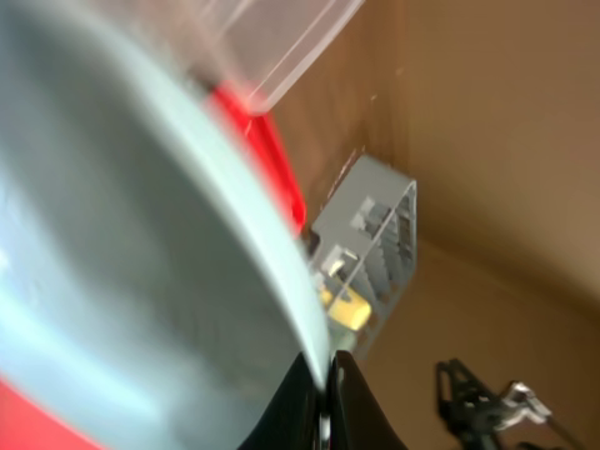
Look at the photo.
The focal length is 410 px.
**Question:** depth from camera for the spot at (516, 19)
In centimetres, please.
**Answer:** Around 47.8cm.

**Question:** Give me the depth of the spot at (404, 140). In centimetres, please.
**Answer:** Roughly 82.3cm from the viewpoint.

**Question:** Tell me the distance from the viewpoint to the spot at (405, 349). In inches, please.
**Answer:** Approximately 43.4in.

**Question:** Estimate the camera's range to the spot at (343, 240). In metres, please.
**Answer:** I'd say 0.631m.

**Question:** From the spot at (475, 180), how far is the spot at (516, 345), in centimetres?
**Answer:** Roughly 52.5cm in a straight line.

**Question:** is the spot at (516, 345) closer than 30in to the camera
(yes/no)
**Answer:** No

